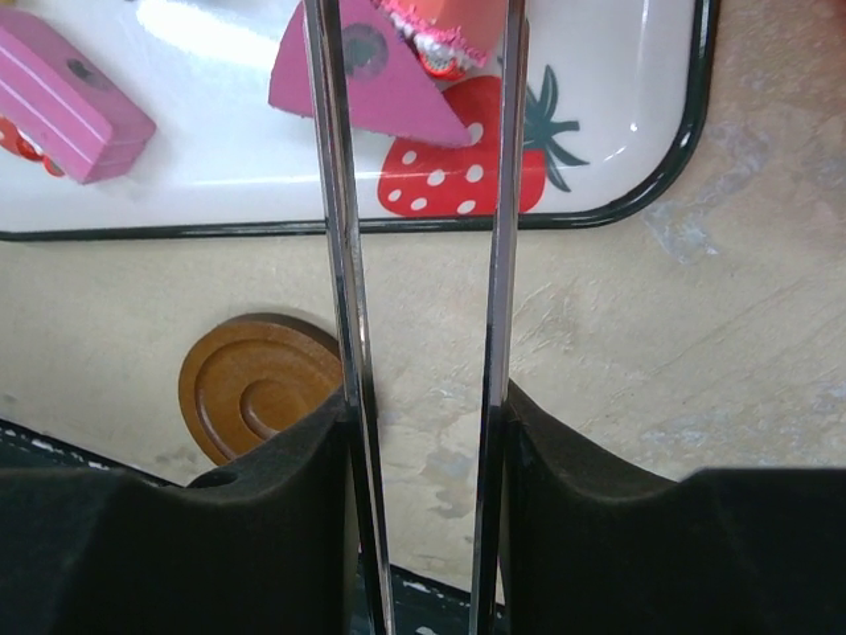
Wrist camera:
What lateral correction lines the TCP up with the white strawberry-print tray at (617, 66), in millimeters? Format: JSON Use signs: + is right. Answer: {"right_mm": 73}
For alignment with the brown saucer at (262, 371), would you move the gripper left or right? Format: JSON Answer: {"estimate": "left"}
